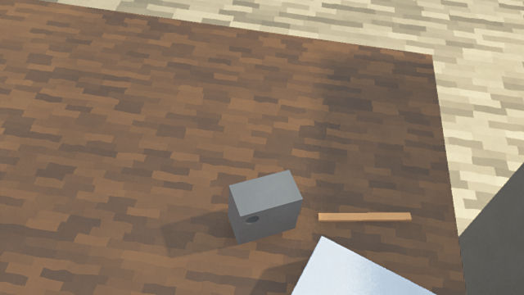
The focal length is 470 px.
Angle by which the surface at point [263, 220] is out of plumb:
0°
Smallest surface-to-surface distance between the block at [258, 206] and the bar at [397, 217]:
30 millimetres
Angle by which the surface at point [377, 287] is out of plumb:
90°
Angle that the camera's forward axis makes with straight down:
38°
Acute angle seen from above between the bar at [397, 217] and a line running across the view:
3°
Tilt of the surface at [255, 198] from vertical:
90°
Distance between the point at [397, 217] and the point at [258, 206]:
184 millimetres
